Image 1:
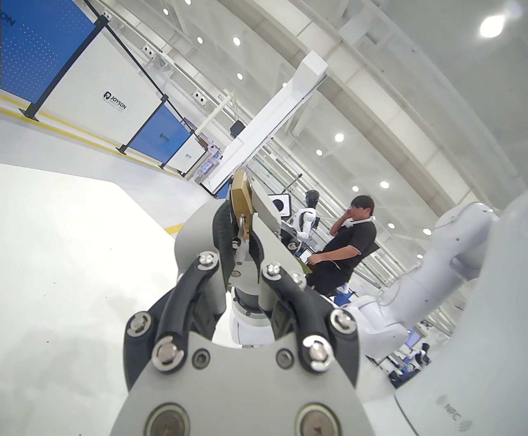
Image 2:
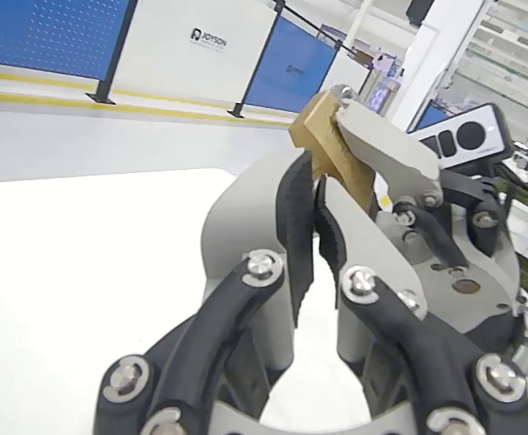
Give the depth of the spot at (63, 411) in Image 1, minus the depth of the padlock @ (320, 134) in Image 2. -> 3.0 centimeters
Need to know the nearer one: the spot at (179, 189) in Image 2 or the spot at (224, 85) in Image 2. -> the spot at (179, 189) in Image 2
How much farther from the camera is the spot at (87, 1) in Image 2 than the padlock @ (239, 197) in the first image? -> 197.4 centimeters
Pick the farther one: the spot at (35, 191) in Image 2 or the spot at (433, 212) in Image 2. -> the spot at (35, 191) in Image 2
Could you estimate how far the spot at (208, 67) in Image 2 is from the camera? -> 317.8 centimeters
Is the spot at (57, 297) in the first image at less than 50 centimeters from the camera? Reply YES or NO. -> YES
